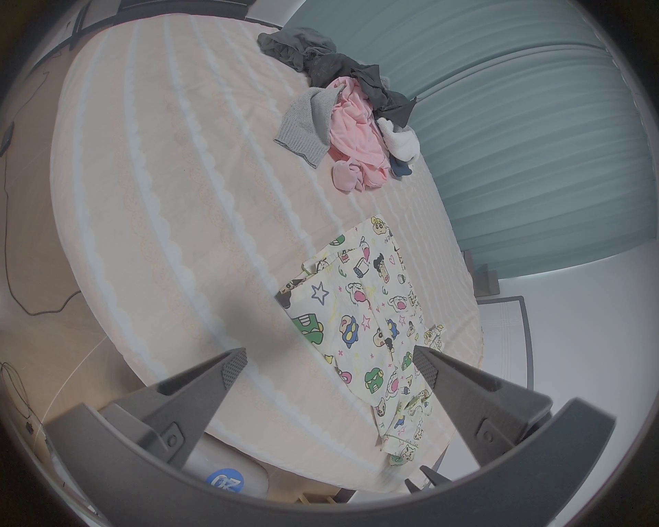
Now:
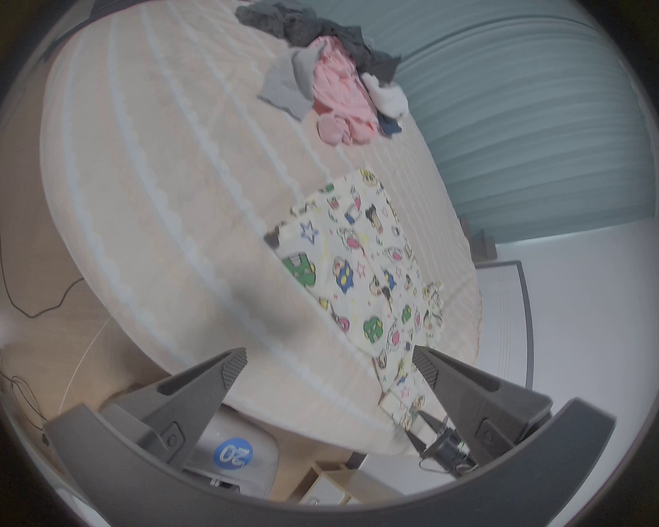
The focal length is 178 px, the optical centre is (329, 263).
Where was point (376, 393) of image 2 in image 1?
[373, 437]
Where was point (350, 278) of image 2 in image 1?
[355, 333]
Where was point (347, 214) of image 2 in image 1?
[356, 268]
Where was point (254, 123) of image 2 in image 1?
[271, 171]
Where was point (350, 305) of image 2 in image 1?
[354, 359]
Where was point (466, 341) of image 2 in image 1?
hidden
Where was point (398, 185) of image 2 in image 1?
[406, 229]
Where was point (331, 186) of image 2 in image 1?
[342, 238]
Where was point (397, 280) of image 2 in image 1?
[400, 328]
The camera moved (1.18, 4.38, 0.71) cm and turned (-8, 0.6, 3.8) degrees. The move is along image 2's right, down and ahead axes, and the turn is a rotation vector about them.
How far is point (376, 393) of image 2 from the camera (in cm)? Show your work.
Same point in image 1: (373, 437)
Lens distortion: too large to triangulate
Estimated depth ≈ 30.1 cm
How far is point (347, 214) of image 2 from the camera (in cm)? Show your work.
Same point in image 1: (356, 268)
Lens distortion: small
With the camera's turn undone = (356, 268) rotated by (8, -0.6, -3.8) degrees = (354, 241)
Disparity in y = 241 - 214 = 27 px
Pixels from centre = 241 - 263 = -22 px
Depth = (focal length × move down - pixels from centre × move ahead) / disparity = (178 × 4.38 - (-22) × 0.71) / 27 = (779.64 - (-15.62)) / 27 = 795.26 / 27 = 29.5 cm
